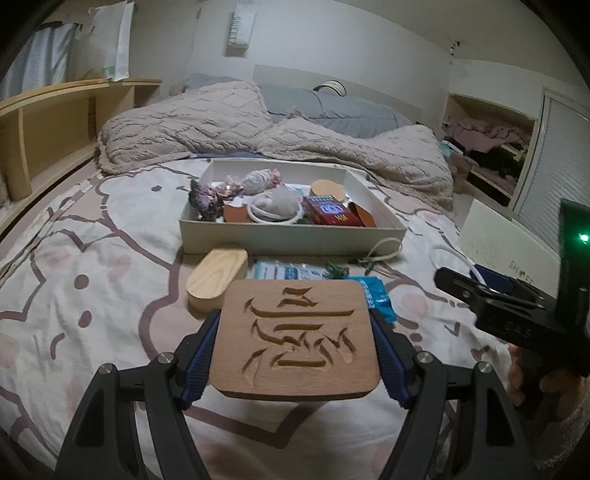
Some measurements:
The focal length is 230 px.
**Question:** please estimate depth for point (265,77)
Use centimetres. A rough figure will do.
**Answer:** 99 centimetres

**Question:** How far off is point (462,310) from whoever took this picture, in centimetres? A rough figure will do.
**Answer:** 24 centimetres

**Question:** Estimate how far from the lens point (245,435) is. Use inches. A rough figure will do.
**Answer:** 5 inches

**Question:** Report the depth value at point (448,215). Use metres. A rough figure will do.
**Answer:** 0.55 metres

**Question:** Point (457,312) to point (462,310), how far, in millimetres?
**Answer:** 14 millimetres

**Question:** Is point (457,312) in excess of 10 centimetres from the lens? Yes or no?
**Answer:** Yes

